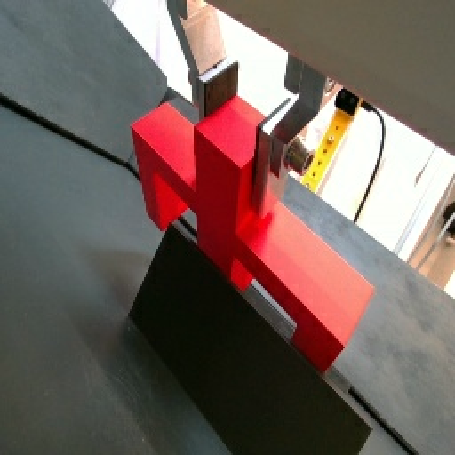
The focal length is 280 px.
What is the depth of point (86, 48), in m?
0.409
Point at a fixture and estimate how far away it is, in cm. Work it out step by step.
Pixel: (223, 365)
Edges: (198, 404), (273, 331)
Size in pixels = √((273 − 198)² + (404 − 331)²) = 105 px
True size ≈ 4.8 cm
Distance = focal length × true size / size in pixels = 280 × 4.8 / 105 = 12.8 cm
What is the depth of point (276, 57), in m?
0.574
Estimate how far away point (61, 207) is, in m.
0.212
